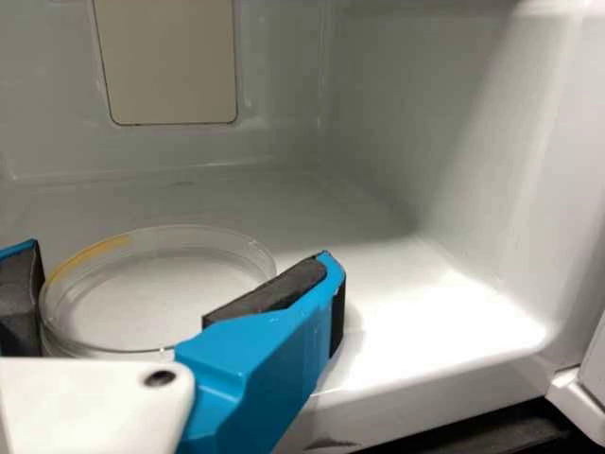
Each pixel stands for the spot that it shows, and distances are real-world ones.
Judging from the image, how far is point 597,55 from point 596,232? 0.065 m
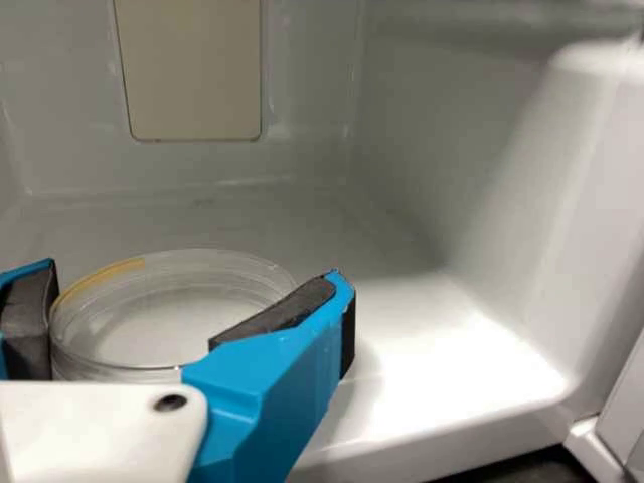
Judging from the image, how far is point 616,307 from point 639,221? 0.037 m
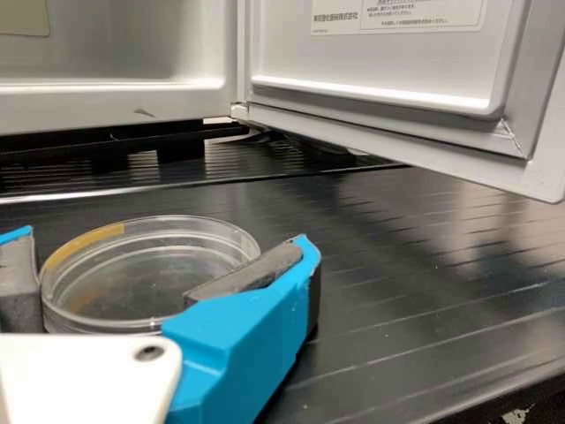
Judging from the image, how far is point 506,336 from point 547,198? 0.094 m
